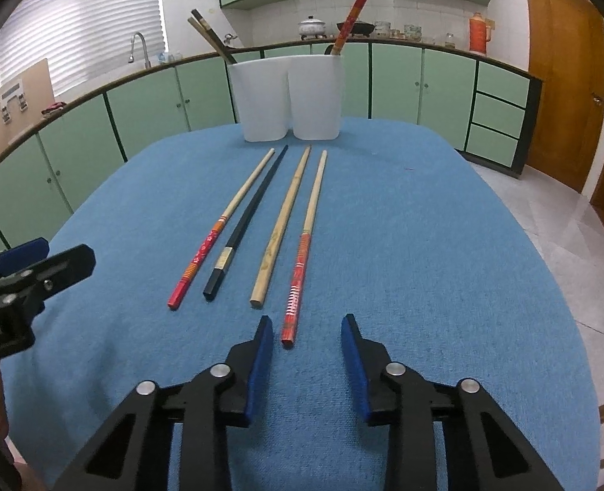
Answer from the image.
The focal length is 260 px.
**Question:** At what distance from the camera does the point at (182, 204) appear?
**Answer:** About 0.232 metres

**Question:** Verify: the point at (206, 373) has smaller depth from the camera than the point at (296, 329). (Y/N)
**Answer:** Y

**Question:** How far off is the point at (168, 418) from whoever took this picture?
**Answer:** About 0.059 metres

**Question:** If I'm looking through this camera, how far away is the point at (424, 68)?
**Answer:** About 1.205 metres

